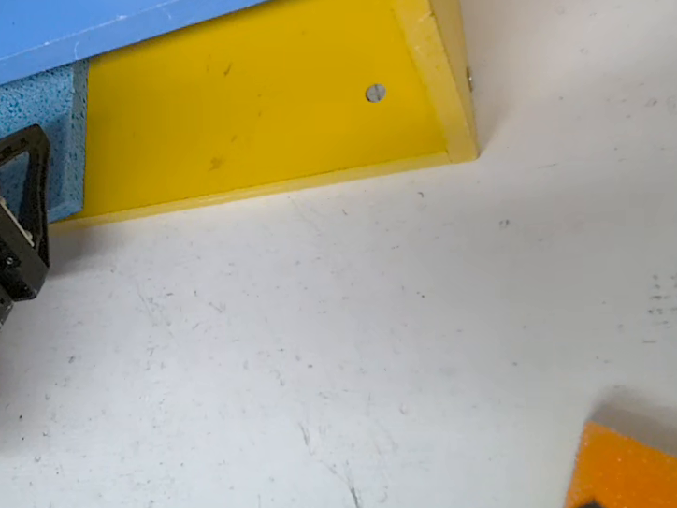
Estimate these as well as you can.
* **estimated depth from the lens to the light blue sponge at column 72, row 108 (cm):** 35.6
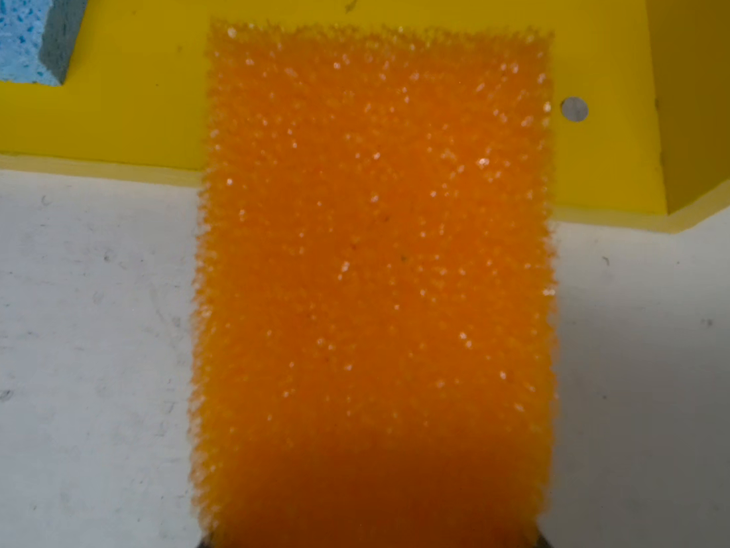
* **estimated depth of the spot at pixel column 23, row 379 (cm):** 14.5
